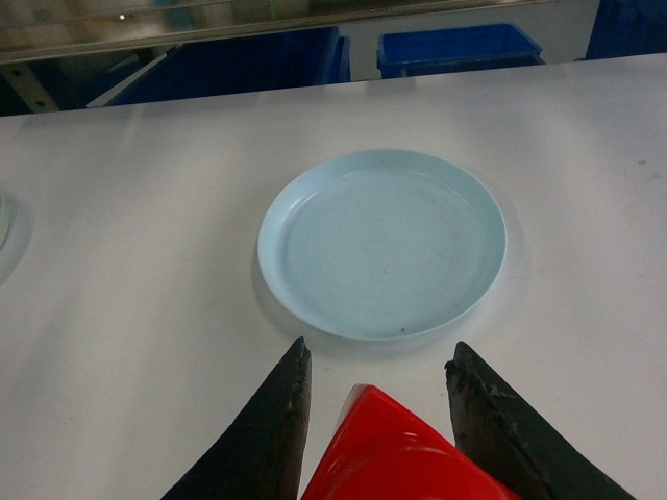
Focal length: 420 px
[request] Estimate depth: the blue plate seen at x=383, y=253. Give it in m. No need to be exact.
[reply] 0.33 m
[request] Tell me how far into the scene the red block seen at x=391, y=453 sits, measured from the camera. Give it in m. No need to be exact.
[reply] 0.07 m
[request] distance camera the point at x=391, y=448
Give it in m. No need to be exact.
[reply] 0.07 m
[request] Find the distance between the point at x=156, y=330 and the blue plate seen at x=383, y=253. Give it in m. No need to be exact.
[reply] 0.18 m
[request] Estimate the distance between the camera and the point at x=244, y=339. Give it in m. No need to be exact.
[reply] 0.30 m
[request] the point at x=122, y=225 or the point at x=491, y=282 nearer to camera
[reply] The point at x=491, y=282
[request] Which of the point at x=385, y=170 and the point at x=553, y=298 is at the greater distance from the camera?
[reply] The point at x=385, y=170
